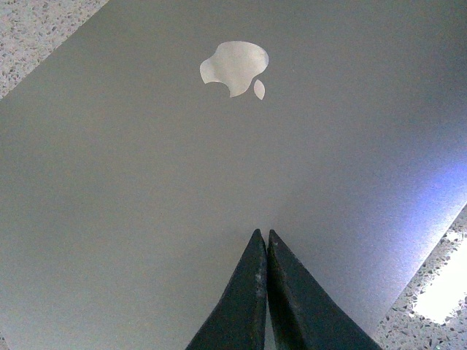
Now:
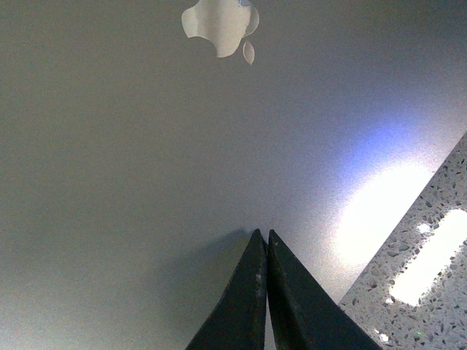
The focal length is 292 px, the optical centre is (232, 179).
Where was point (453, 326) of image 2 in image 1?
[439, 342]
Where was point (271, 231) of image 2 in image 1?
on the gripper
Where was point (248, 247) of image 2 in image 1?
on the gripper
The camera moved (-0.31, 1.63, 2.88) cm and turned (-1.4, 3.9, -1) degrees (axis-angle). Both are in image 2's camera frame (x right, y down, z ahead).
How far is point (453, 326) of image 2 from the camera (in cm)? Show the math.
In image 1: (439, 342)
Lens distortion: small
With the camera's turn undone = (439, 342) rotated by (1.4, -3.9, 1) degrees = (405, 329)
Shift in x = 405 - 453 = -48 px
Pixels from centre = 405 - 232 = 173 px
Depth = (focal length * move right - pixels from centre * move ahead) / shift = (292 * (-0.31) - 173 * 2.88) / (-48) = (-90.52 - 498.24) / (-48) = -588.76 / (-48) = 12.3 cm
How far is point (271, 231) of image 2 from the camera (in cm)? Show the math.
In image 1: it moves with the camera, so can't triangulate
Estimated depth ~ 9.3 cm
